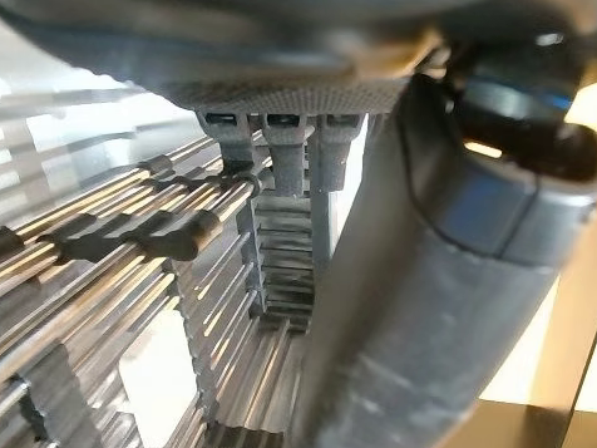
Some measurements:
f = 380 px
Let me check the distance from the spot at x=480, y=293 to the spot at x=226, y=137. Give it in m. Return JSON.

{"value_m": 0.110}

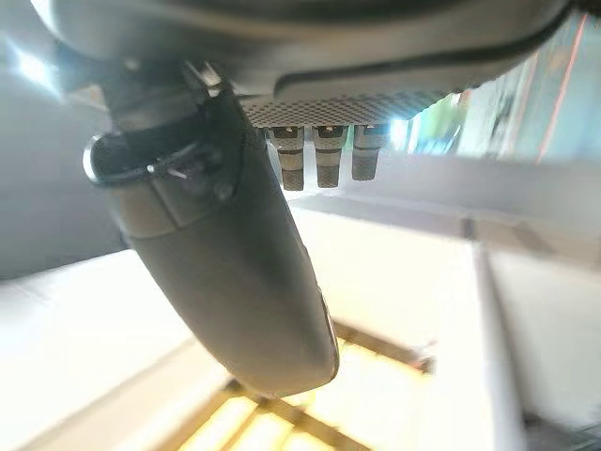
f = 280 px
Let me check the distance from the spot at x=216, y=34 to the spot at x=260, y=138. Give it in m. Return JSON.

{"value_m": 0.022}

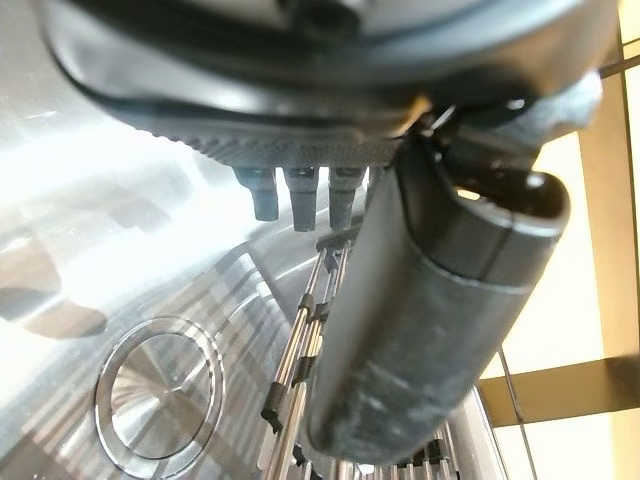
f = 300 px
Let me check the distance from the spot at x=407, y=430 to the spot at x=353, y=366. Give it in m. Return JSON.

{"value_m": 0.019}

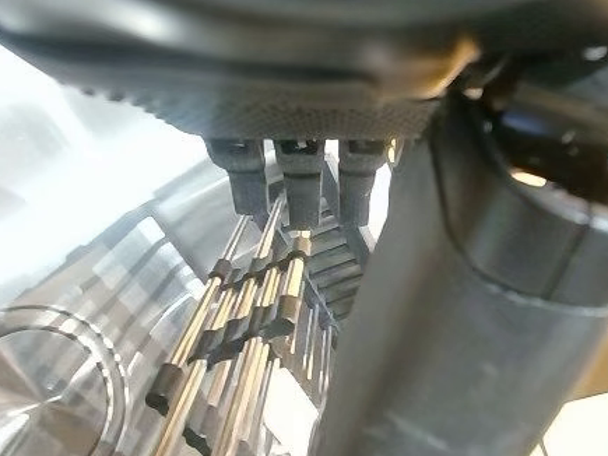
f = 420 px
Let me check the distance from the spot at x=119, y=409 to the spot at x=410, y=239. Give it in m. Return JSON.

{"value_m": 0.366}

